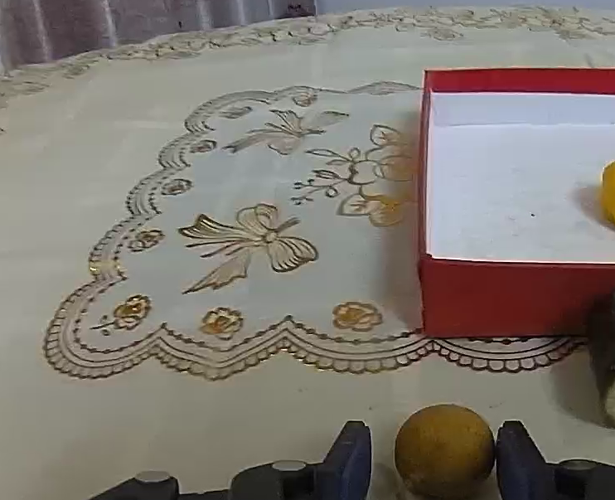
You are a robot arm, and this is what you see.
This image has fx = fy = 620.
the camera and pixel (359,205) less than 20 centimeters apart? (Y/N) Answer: N
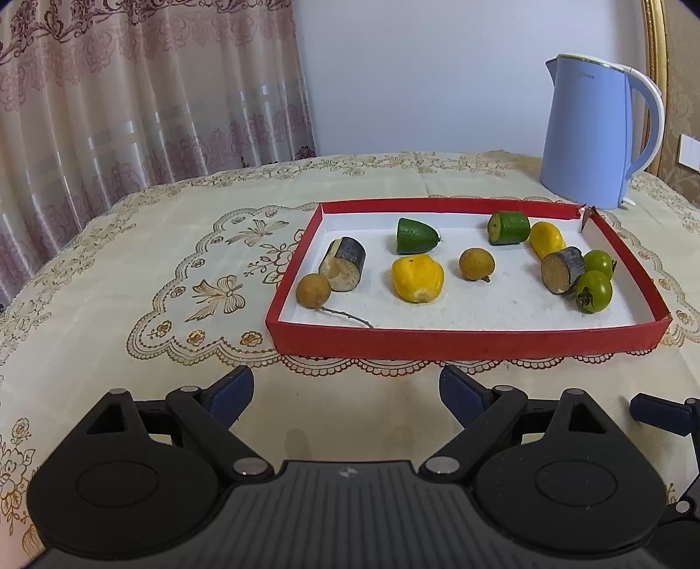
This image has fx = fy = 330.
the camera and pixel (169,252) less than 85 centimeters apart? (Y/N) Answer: Y
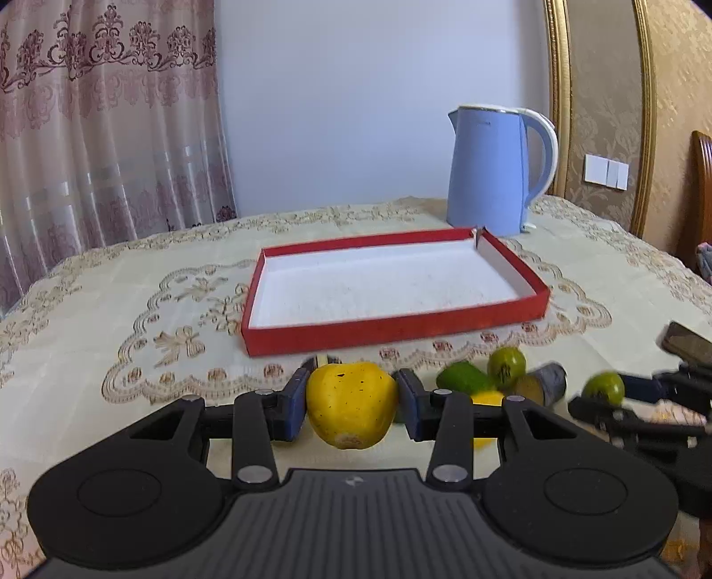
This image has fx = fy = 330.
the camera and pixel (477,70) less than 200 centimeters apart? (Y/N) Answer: Y
